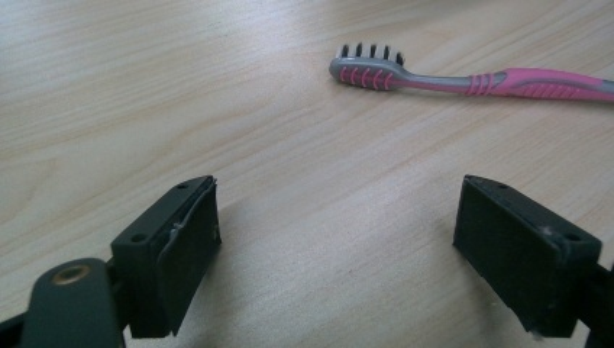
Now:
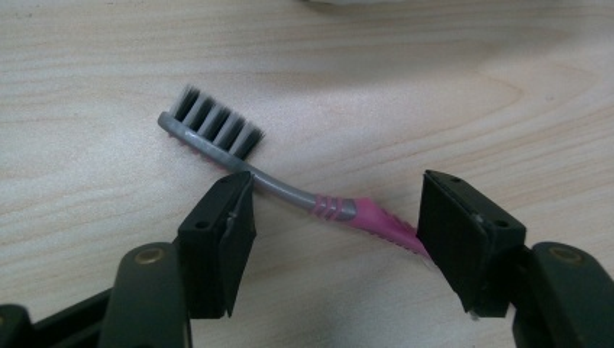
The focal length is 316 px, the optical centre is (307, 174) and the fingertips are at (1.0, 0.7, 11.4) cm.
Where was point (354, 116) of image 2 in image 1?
[454, 32]
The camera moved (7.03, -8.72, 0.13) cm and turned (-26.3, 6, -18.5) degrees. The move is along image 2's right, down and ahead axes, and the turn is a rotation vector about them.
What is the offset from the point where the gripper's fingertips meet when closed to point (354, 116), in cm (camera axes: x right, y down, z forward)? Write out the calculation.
In image 1: (454, 32)
Lens distortion: small
With the camera's turn undone = (454, 32) rotated by (26.3, -6, 18.5) degrees = (533, -108)
Parallax in y = -108 - 116 = -224 px
Pixels from centre = -108 - 174 = -282 px
Depth = (focal length · move down - pixels from centre · move ahead) / parallax = (316 · (-8.72) - (-282) · 0.13) / (-224) = (-2755.52 - (-36.66)) / (-224) = -2718.86 / (-224) = 12.1 cm
Right of the camera = (x - centre x) · depth / focal length = (354 - 307) · 12.1 / 316 = 1.8 cm
Down from the camera = (y - centre y) · depth / focal length = (116 - 174) · 12.1 / 316 = -2.2 cm
Offset = (right, down, depth) - fingertips = (1.8, -2.2, 12.1) - (1.0, 0.7, 11.4) = (0.8, -2.9, 0.7) cm
If I closed now, would that point be between the fingertips? no
